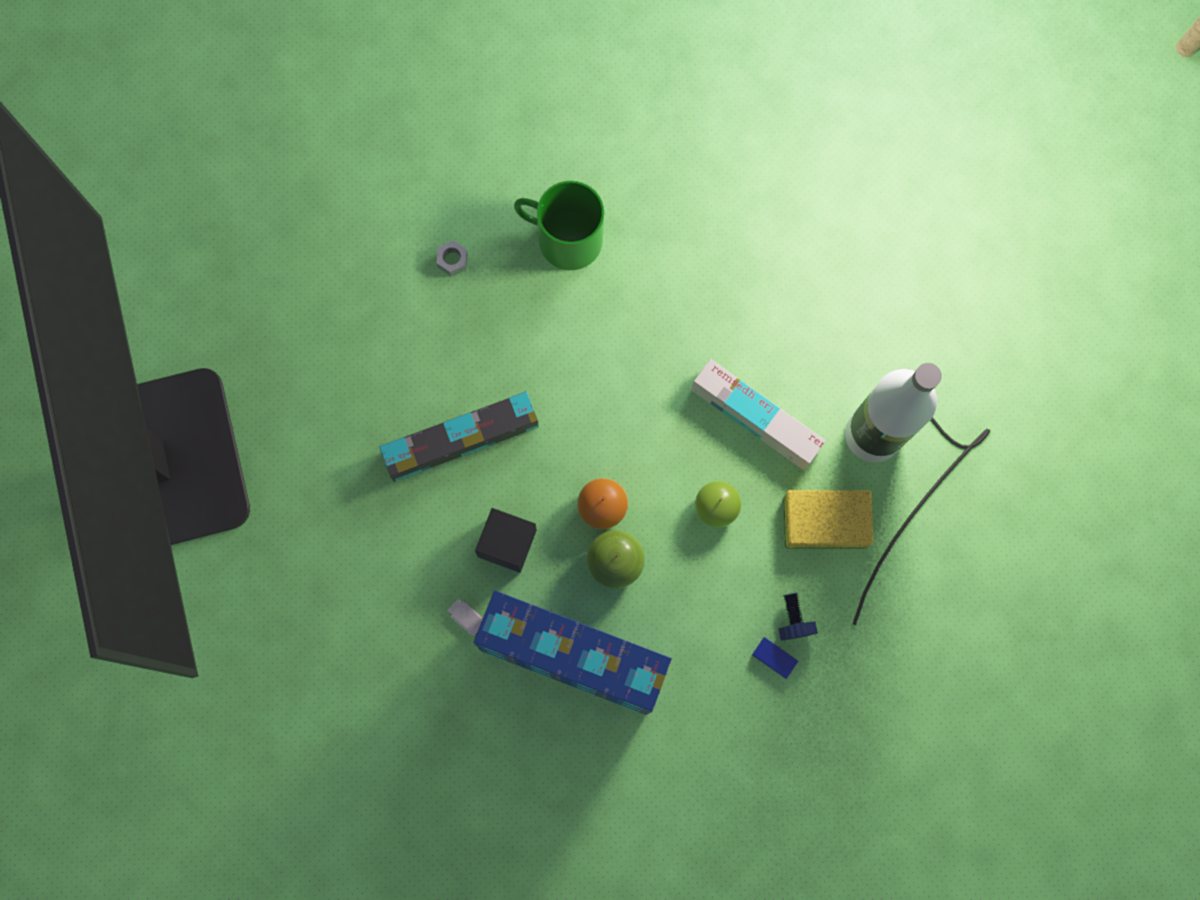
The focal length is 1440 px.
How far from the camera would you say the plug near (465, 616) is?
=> ~1.83 m
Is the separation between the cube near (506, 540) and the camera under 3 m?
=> Yep
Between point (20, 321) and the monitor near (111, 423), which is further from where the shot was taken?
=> Point (20, 321)
